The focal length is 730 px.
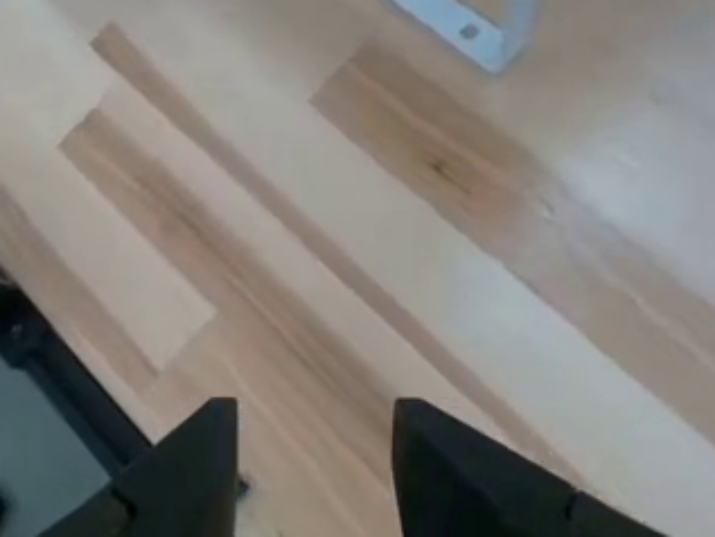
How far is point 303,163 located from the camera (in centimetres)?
30.3

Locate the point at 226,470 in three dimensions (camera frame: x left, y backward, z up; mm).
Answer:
(16, -85, -24)

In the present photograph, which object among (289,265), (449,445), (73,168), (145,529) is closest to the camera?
(145,529)

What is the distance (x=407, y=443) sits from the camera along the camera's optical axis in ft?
0.320

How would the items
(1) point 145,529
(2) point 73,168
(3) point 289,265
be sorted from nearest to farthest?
(1) point 145,529
(3) point 289,265
(2) point 73,168

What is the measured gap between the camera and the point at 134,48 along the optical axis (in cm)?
32.6

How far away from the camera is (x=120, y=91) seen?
1.056 feet

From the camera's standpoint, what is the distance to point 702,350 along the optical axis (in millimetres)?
268

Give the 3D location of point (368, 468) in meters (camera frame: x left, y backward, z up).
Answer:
(-0.004, -0.270, -0.073)

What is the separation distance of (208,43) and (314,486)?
19.4 cm

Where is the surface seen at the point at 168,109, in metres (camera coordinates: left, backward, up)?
(0.083, -0.316, 0.070)

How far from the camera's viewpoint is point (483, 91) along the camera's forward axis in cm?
30.1

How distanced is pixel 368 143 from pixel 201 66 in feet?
0.274

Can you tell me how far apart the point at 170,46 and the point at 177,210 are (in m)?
0.078

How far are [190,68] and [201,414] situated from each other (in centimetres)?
25.3

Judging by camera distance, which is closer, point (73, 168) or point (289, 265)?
point (289, 265)

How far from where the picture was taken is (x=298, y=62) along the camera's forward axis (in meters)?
0.314

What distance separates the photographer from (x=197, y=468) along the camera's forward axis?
0.078m

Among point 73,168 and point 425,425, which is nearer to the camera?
point 425,425

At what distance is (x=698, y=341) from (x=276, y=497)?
158 millimetres

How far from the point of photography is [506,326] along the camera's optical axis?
0.911ft

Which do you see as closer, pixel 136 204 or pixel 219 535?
pixel 219 535

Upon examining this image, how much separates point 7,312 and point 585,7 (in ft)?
0.868
